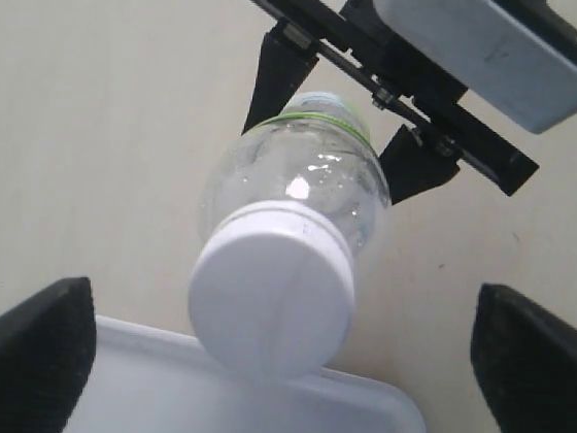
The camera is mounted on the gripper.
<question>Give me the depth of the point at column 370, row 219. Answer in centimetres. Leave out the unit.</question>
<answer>17.1</answer>
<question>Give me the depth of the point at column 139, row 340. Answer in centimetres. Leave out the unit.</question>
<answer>34.2</answer>
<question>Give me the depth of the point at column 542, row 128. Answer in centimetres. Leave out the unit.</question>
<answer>16.7</answer>
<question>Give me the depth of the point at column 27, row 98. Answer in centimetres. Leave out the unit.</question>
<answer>36.9</answer>
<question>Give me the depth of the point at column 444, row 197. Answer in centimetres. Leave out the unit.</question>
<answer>35.0</answer>
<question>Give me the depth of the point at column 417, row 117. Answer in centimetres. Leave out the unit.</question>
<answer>23.6</answer>
